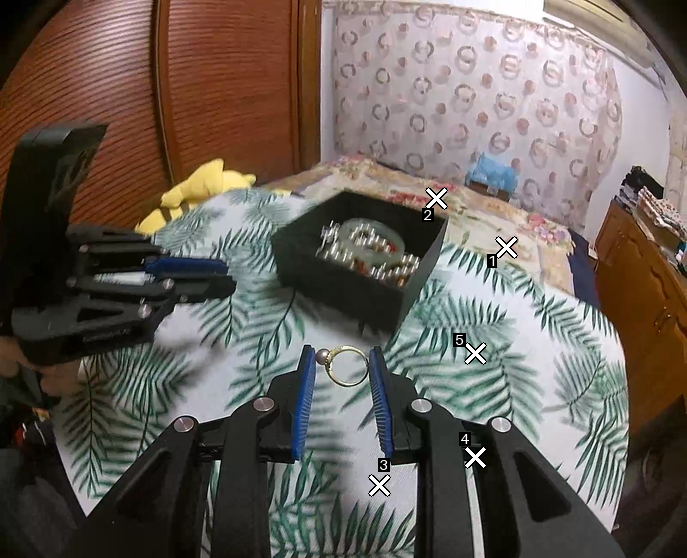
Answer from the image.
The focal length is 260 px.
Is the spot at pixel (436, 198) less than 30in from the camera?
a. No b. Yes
a
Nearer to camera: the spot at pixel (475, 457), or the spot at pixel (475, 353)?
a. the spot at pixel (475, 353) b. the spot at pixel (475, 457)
b
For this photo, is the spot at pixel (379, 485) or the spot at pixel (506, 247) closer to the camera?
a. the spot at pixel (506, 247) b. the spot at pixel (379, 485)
b
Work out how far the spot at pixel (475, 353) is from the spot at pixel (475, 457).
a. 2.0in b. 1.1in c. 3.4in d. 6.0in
d
